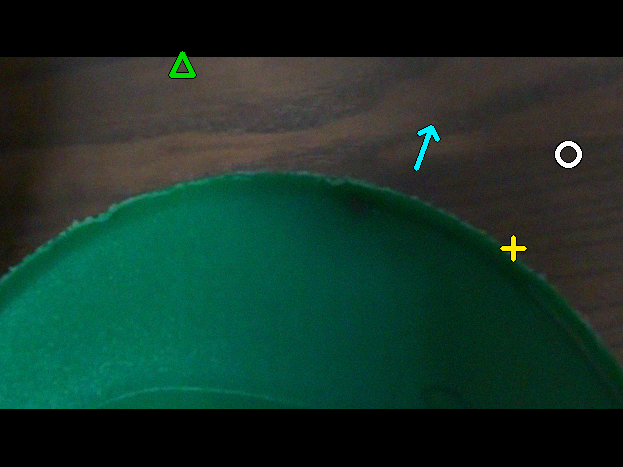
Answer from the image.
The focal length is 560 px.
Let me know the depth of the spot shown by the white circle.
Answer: I'd say 14 cm.
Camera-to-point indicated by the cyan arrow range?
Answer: Roughly 15 cm from the viewpoint.
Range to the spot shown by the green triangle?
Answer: About 17 cm from the camera.
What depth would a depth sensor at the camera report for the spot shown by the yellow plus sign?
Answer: It's roughly 14 cm from the lens.
